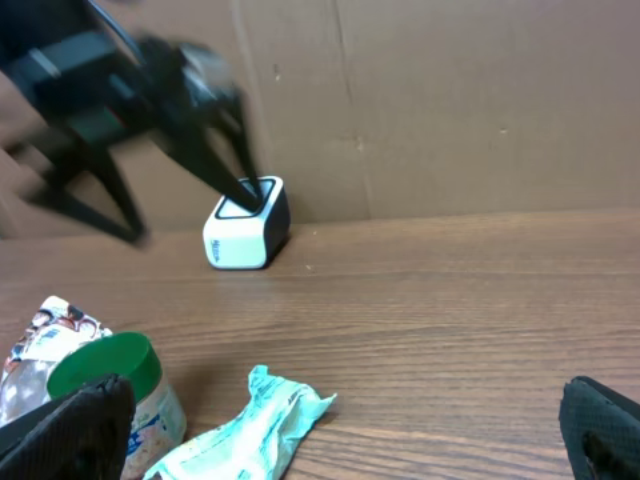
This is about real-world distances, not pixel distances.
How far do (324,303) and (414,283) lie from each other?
101 millimetres

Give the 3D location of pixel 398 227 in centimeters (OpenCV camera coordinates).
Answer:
(11.3, -1.8, 61.4)

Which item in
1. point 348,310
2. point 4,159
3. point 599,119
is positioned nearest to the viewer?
point 348,310

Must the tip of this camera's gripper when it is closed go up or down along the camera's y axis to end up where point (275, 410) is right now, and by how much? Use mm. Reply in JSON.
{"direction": "down", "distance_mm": 84}

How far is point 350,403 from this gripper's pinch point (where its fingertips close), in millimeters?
262

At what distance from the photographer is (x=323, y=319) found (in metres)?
0.45

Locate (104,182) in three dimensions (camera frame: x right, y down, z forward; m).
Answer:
(-0.128, -0.035, 0.270)

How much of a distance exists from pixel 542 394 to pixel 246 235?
382mm

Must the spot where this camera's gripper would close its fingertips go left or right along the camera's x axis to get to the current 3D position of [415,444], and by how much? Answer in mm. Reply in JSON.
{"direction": "right", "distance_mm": 58}

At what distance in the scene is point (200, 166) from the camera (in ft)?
0.90

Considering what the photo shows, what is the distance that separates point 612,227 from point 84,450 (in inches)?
22.54

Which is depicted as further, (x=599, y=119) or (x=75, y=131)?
(x=599, y=119)

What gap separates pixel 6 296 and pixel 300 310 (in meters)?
0.47

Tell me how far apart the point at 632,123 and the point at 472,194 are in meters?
0.21

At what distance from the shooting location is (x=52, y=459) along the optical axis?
7.5cm

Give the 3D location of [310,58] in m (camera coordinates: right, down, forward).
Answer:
(-0.012, -0.244, 0.581)

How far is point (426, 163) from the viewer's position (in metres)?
0.59

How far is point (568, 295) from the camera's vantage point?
15.58 inches

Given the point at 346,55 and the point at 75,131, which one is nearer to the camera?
the point at 75,131

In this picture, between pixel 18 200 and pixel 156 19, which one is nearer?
pixel 156 19

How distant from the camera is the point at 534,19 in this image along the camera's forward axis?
47.4cm

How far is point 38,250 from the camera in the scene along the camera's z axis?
829mm

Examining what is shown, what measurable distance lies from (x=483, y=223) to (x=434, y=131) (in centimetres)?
14.1

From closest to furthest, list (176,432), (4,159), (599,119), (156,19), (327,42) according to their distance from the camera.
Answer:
(176,432) → (599,119) → (327,42) → (156,19) → (4,159)

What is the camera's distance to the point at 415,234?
580 mm

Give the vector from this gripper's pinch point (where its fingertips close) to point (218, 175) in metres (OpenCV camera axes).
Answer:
(-0.071, -0.075, 0.182)

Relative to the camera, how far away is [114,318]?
54.0 cm
